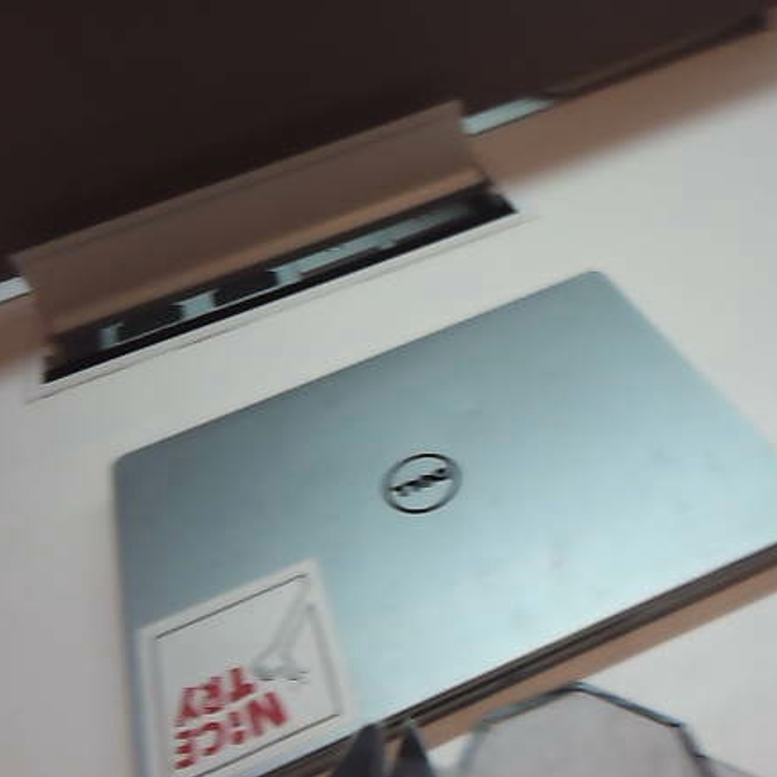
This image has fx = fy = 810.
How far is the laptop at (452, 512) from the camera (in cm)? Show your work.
Actual size ≈ 31.2 cm
Edges: (128, 654), (718, 397)
Size in pixels = √((718 - 128)² + (654 - 397)²) = 644 px
Depth = focal length · actual size / size in pixels = 810 · 31.2 / 644 = 39.2 cm
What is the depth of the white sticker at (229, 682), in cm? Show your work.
Actual size ≈ 8.8 cm
Edges: (145, 712), (337, 645)
Size in pixels = √((337 - 145)² + (712 - 645)²) = 203 px
Depth = focal length · actual size / size in pixels = 810 · 8.8 / 203 = 35.1 cm
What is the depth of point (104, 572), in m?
0.446
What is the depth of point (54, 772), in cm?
36.8
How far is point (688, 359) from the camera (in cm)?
46.6
